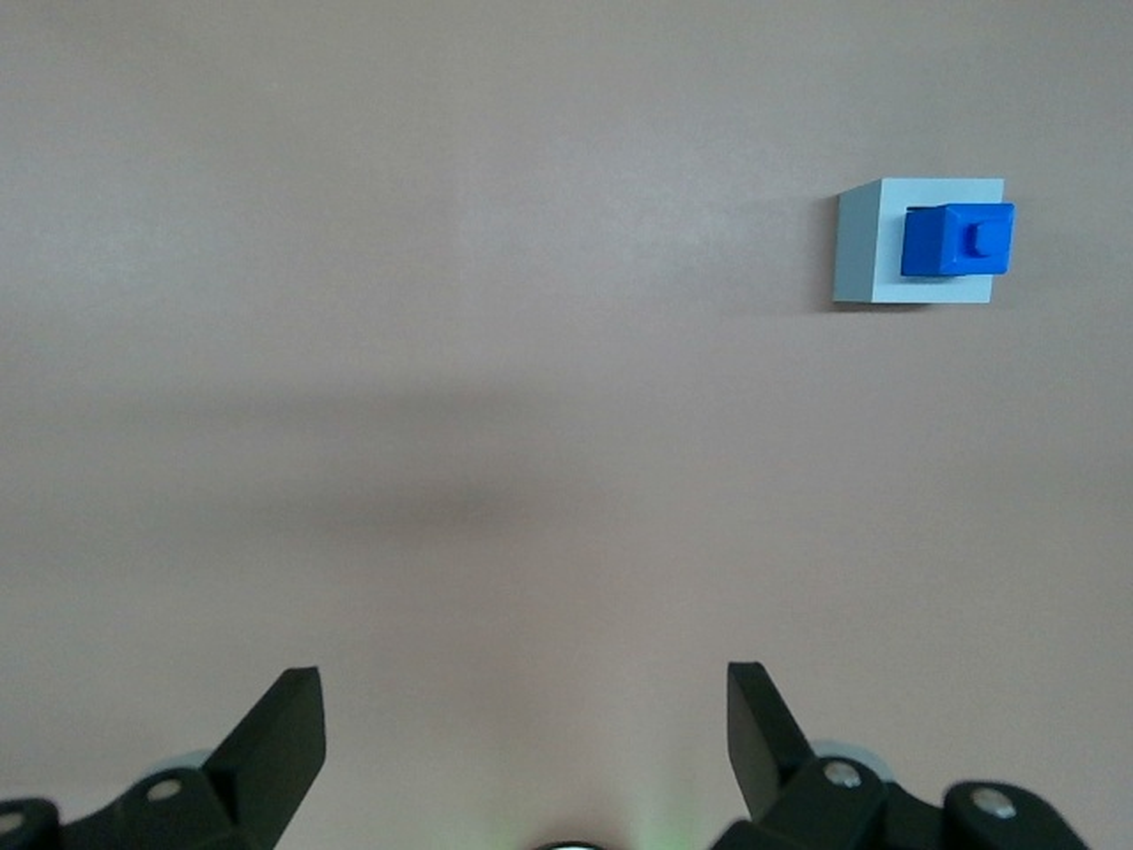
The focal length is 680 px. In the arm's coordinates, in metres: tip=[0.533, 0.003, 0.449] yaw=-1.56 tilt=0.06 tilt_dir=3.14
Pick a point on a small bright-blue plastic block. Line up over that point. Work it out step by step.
Small bright-blue plastic block: pixel (953, 239)
Going straight down, the gripper lands at: (565, 388)
Offset right in the image ≈ 0.269 m
Offset up in the image ≈ 0.114 m
Image right, in the arm's axes = (cos(yaw), sin(yaw)) = (cos(-1.56), sin(-1.56)) = (0.011, -1.000)
Image up, in the arm's axes = (-sin(yaw), cos(yaw)) = (1.000, 0.011)
Move = offset right · image right + offset up · image up = 0.269 · (0.011, -1.000) + 0.114 · (1.000, 0.011) = (0.117, -0.268) m
Target = tip + move = (0.533, 0.003) + (0.117, -0.268) = (0.650, -0.265) m
Length of the move = √(0.117² + (-0.268)²) = 0.292 m
Lined up before the move (within 0.02 m)? 0.292 ≥ 0.02, so no
